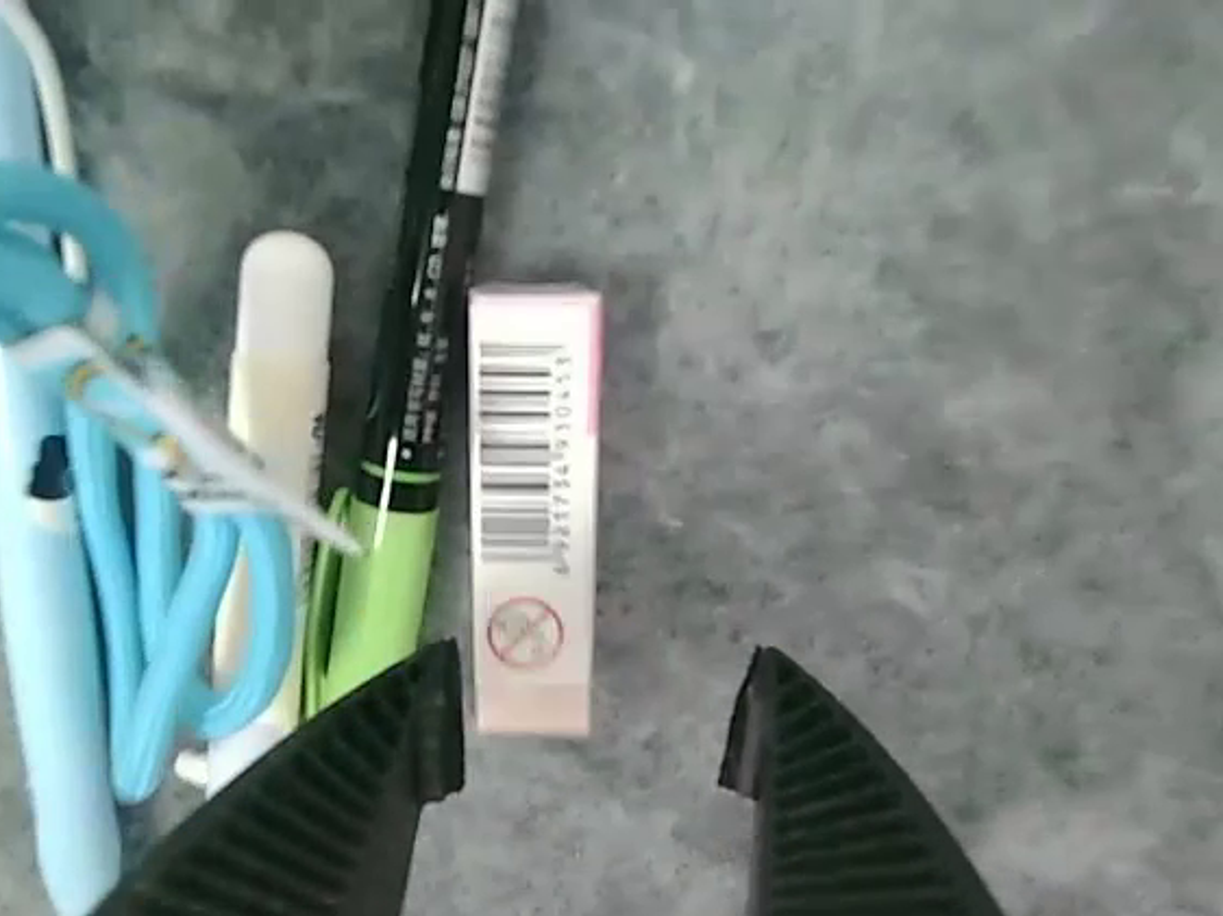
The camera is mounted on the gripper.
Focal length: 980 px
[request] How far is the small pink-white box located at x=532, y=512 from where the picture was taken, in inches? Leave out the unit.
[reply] 5
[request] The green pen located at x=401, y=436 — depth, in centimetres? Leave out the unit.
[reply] 13
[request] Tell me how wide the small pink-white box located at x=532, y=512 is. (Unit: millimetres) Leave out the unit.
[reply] 16
